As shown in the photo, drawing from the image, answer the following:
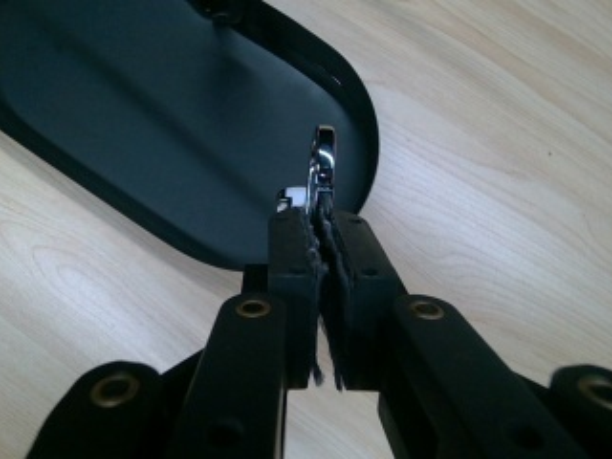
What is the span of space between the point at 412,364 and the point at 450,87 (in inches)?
10.48

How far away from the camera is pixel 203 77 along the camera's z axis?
275mm

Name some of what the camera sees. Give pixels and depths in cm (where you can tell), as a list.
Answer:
- shiny metal clip (322, 159)
- black oval tray (115, 123): 26.9 cm

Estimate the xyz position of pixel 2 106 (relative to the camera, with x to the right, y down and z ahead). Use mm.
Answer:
(-204, -83, 265)

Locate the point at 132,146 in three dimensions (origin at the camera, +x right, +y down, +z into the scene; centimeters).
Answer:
(-11.5, -5.5, 26.9)

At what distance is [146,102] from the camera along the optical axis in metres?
0.271

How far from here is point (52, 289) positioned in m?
0.258

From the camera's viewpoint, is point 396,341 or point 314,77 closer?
point 396,341

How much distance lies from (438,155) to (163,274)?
0.649 ft

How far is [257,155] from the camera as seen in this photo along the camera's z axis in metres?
0.273

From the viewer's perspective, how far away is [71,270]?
260 mm

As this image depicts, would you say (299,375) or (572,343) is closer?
(299,375)

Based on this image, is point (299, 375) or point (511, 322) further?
point (511, 322)

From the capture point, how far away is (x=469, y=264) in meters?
0.277

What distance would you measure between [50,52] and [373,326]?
30.0 centimetres

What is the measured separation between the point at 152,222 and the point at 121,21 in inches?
5.52

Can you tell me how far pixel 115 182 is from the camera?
0.266 metres

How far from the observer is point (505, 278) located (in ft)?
0.913
